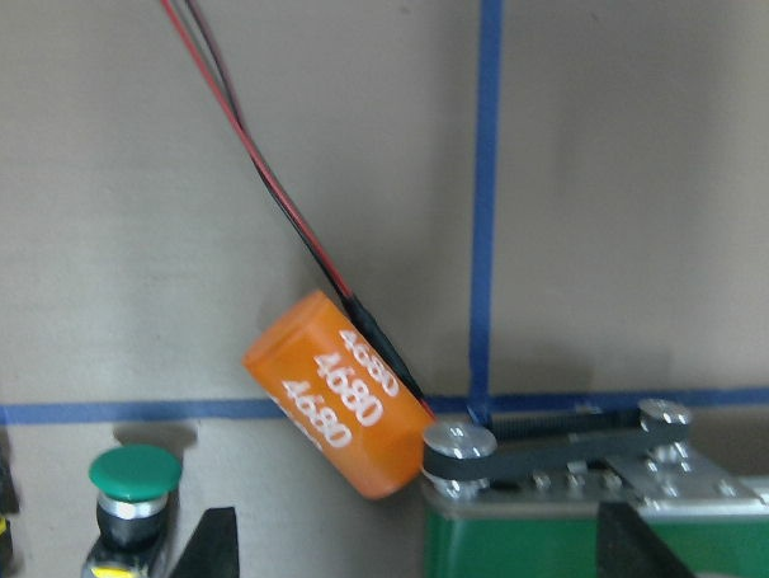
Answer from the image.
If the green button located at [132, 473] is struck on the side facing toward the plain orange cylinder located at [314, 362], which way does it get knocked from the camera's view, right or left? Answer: left
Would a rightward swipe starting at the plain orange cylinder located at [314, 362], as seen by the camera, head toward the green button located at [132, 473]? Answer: no
